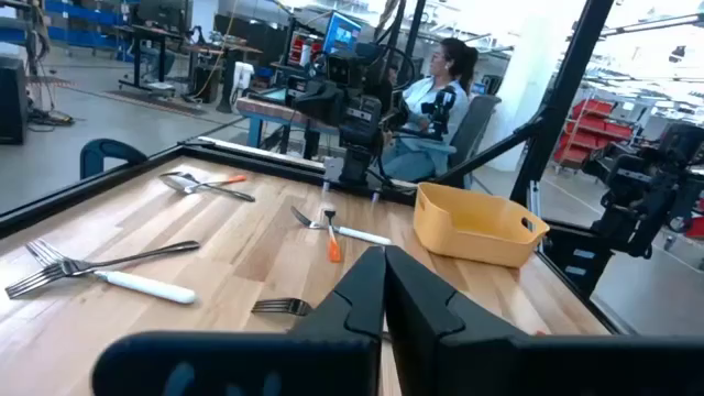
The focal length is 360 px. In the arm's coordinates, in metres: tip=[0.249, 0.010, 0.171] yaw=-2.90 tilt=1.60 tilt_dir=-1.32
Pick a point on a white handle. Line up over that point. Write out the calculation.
White handle: at (145, 285)
Where the gripper would land: below the picture
Error right in the picture ≈ -0.183 m
Error up in the picture ≈ 0.205 m
Picture right, in the arm's axes = (cos(yaw), sin(yaw)) = (cos(-2.90), sin(-2.90)) = (-0.971, -0.239)
Picture up, in the arm's axes = (-sin(yaw), cos(yaw)) = (0.239, -0.971)
Move = error right · picture right + error up · picture up = -0.183 · (-0.971, -0.239) + 0.205 · (0.239, -0.971) = (0.227, -0.155) m
New position = tip + move = (0.249, 0.010) + (0.227, -0.155) = (0.476, -0.145) m
Distance to move = √(0.227² + (-0.155)²) = 0.275 m
Lined up to begin with (within 0.02 m)? 0.275 ≥ 0.02, so no
